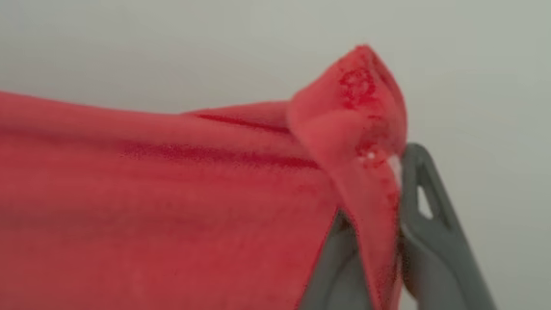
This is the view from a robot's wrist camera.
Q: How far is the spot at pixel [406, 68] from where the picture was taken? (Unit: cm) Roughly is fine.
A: Approximately 24 cm
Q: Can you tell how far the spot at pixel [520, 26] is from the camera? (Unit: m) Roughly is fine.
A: Approximately 0.21 m
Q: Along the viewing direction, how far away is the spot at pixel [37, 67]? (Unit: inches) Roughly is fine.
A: Approximately 12 in
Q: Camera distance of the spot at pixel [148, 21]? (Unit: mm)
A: Approximately 263 mm
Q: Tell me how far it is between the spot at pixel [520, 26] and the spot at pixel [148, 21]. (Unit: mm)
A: Approximately 191 mm
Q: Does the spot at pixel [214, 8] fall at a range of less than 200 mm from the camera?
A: No
